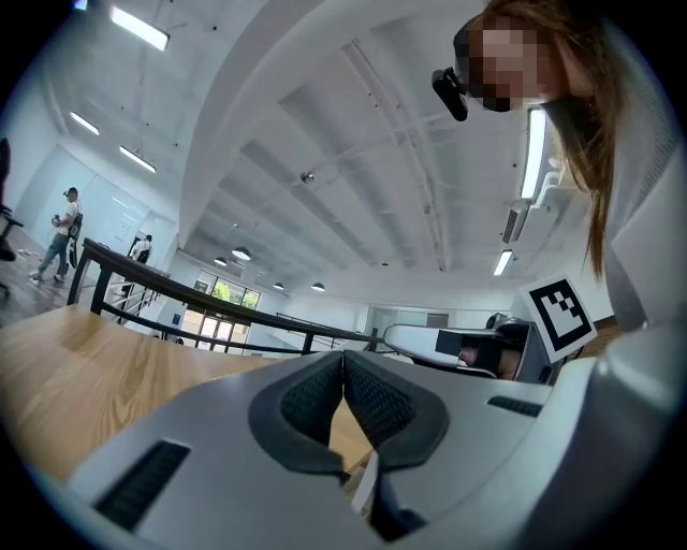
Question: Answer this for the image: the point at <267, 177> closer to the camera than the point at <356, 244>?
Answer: Yes.

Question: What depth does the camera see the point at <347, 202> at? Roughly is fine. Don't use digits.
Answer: Three hundred fifty-seven centimetres.

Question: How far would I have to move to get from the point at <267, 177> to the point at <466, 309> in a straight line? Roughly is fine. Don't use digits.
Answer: Six hundred sixty-four centimetres.

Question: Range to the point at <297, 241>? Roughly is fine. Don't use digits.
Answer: Five hundred nineteen centimetres.

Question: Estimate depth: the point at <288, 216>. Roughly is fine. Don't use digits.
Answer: Four hundred forty-four centimetres.

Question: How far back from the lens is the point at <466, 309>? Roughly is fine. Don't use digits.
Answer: Four hundred thirty-six centimetres.

